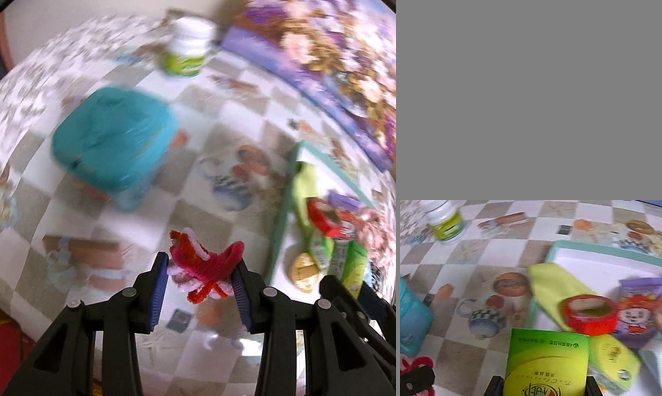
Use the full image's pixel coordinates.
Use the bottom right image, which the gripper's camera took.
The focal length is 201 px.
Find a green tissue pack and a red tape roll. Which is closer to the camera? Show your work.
Green tissue pack: pixel (544, 385), depth ≈ 10.4 cm
Red tape roll: pixel (589, 313), depth ≈ 18.6 cm
Compare the depths: 10.4 < 18.6
Answer: green tissue pack
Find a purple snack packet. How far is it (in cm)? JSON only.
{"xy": [638, 310], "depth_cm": 18.4}
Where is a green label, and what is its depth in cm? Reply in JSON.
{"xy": [447, 227], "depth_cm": 28.6}
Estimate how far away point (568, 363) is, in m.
0.107
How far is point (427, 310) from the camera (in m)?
0.242
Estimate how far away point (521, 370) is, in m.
0.107
